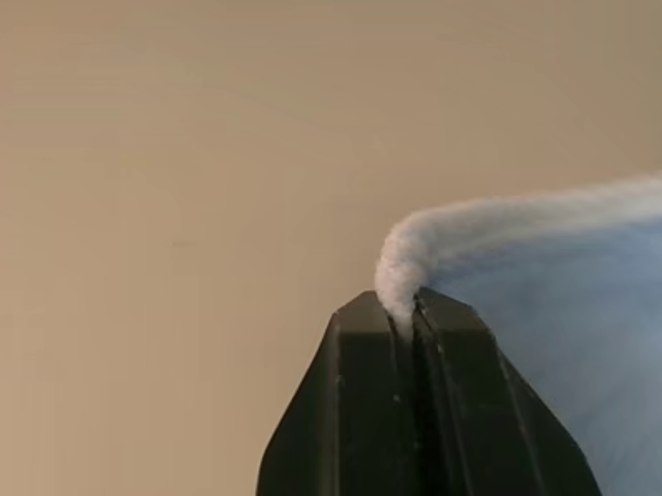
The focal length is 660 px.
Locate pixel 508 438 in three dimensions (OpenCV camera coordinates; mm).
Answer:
(17, 19, 64)

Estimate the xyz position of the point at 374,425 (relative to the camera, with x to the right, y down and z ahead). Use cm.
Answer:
(0.4, 1.8, 6.5)

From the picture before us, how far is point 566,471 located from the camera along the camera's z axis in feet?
0.21

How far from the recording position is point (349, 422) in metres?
0.07

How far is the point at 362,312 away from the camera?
83mm

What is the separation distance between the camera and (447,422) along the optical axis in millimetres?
65

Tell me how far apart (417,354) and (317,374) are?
0.045 ft

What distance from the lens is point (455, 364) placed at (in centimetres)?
7.1

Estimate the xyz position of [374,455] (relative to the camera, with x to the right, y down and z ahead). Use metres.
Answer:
(0.004, 0.020, 0.062)

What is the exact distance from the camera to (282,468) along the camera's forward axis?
63 mm

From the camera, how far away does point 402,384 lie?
0.07 m

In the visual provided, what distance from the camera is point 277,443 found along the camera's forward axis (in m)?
0.07

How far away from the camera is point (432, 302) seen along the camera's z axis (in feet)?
0.28
